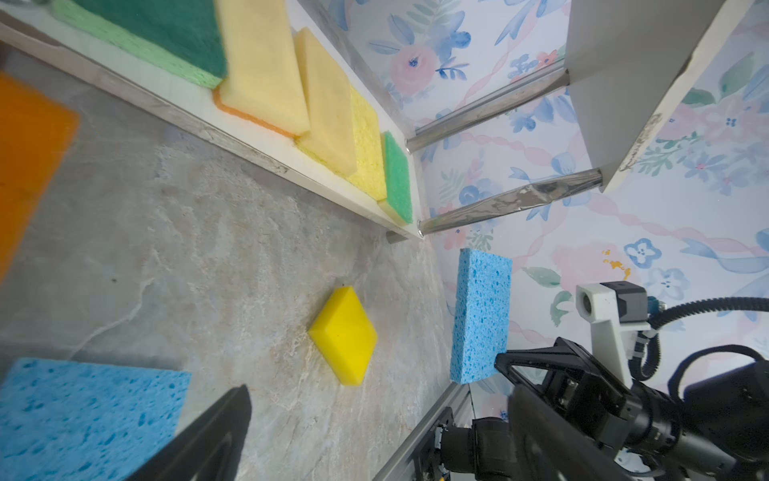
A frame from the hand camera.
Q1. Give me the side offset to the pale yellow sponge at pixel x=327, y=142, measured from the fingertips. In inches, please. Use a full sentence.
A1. The lateral shift required before the jaws line up with the pale yellow sponge at pixel x=327, y=142 is 1.7 in left.

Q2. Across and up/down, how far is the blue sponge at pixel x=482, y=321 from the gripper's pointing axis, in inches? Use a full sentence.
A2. It's 4.2 in right and 3.8 in down in the gripper's frame.

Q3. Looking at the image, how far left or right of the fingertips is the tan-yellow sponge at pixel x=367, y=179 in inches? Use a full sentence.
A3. Centering the tool tip on the tan-yellow sponge at pixel x=367, y=179 calls for a sideways translation of 0.4 in left.

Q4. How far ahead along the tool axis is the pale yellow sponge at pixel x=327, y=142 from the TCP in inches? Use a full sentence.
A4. Along the tool axis, the pale yellow sponge at pixel x=327, y=142 sits beyond the tool tip by 7.9 in.

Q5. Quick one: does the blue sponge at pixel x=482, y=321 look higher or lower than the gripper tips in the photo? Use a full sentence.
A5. The blue sponge at pixel x=482, y=321 is higher in the photo.

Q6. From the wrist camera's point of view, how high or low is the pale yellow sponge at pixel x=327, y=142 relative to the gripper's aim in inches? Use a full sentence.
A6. The vertical component of the pale yellow sponge at pixel x=327, y=142's offset from the gripper axis, in the wrist image, is 2.2 in up.

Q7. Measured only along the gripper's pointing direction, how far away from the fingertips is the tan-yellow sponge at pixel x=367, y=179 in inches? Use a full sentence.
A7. The gripper's remaining advance to be level with the tan-yellow sponge at pixel x=367, y=179 is 10.0 in.

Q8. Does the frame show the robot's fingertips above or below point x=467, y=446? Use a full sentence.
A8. In the frame, the robot's fingertips are above point x=467, y=446.

